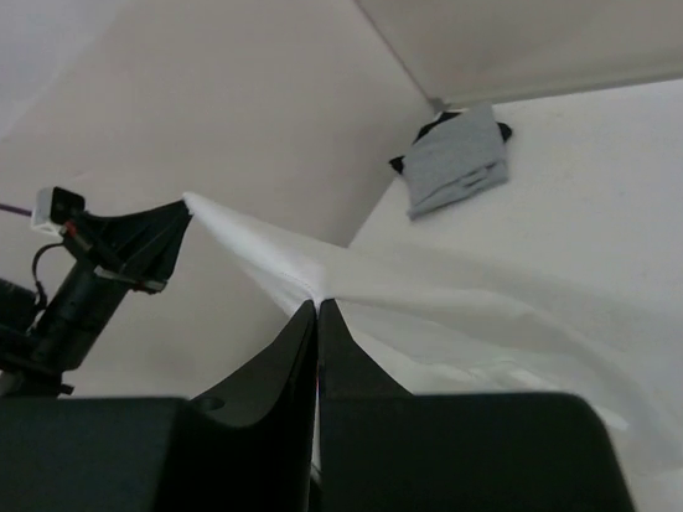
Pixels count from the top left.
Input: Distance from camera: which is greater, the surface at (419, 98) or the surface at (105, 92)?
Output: The surface at (419, 98)
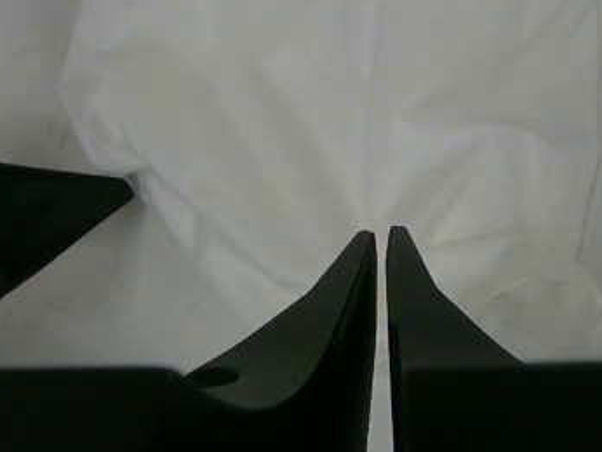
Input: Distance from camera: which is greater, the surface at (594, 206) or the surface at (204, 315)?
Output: The surface at (204, 315)
